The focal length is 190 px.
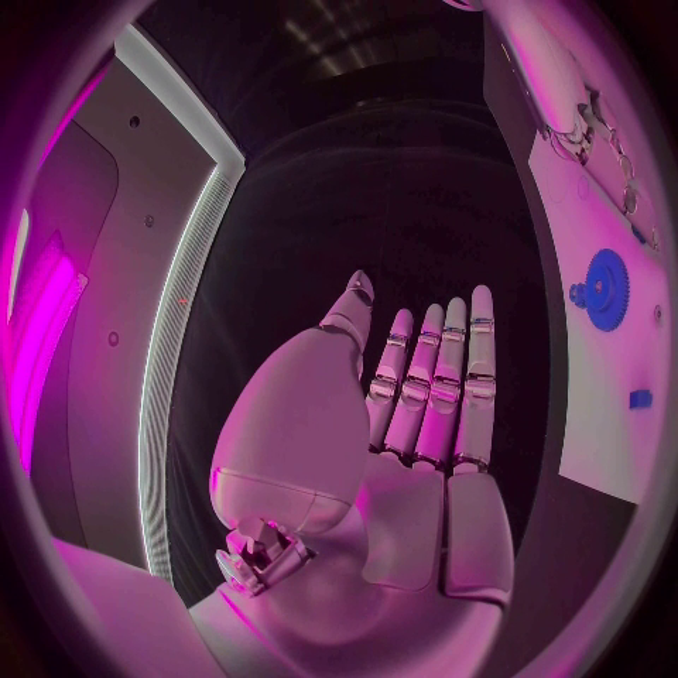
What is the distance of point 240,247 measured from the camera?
84.0cm

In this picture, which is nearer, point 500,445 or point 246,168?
point 500,445

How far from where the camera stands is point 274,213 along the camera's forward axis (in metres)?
0.78

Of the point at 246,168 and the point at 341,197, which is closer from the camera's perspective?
the point at 341,197

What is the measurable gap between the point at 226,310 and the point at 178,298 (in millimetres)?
463

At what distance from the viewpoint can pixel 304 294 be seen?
59.8 cm

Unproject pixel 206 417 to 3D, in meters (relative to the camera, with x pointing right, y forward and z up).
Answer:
(-0.570, 0.692, -0.259)

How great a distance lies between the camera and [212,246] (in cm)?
101.4

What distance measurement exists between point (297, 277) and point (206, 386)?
0.56 metres

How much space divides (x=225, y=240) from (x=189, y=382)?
65.2 cm

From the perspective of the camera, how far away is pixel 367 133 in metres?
0.67

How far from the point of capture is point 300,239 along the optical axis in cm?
66.4

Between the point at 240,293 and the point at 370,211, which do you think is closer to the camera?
the point at 370,211

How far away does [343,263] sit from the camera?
561mm

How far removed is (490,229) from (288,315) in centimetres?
63.6

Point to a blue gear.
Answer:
(606,290)

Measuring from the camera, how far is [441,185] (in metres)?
0.49

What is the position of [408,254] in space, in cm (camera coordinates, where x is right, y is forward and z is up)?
(18.4, 48.2, 18.6)
